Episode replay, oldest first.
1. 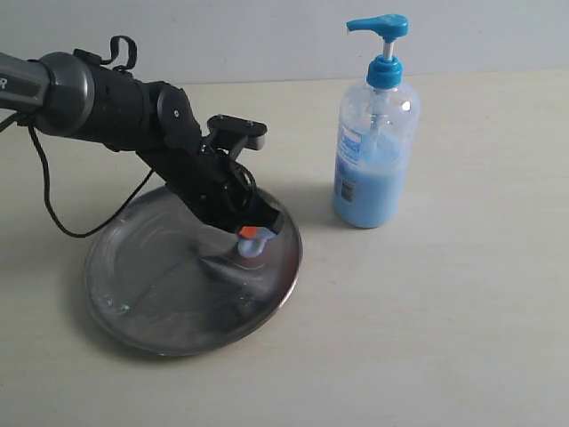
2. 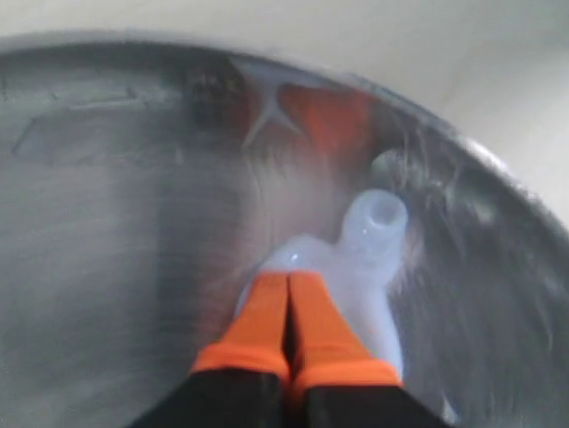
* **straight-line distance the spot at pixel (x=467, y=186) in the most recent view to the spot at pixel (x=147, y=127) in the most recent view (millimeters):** 83
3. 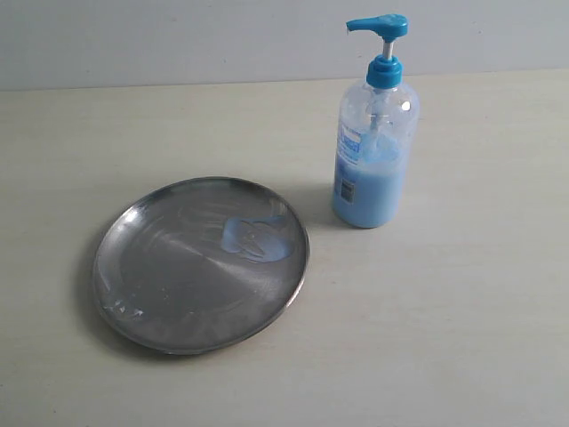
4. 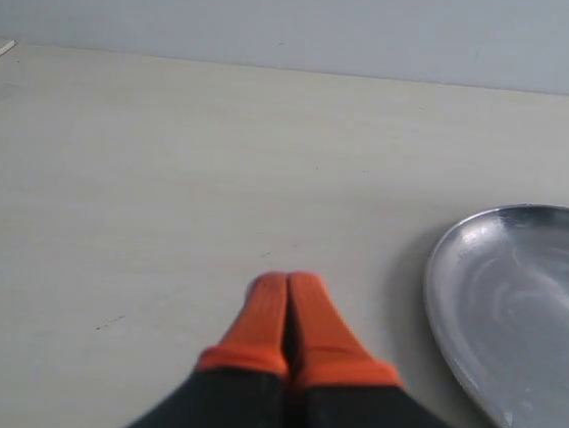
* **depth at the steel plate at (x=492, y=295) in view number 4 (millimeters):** 363
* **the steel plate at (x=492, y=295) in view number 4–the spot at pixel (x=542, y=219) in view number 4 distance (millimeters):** 104
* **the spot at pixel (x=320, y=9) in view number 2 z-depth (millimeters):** 126
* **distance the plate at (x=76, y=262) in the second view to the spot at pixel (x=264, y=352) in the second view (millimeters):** 60
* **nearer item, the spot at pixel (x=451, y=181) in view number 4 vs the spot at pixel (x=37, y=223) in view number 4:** spot at pixel (x=37, y=223) in view number 4
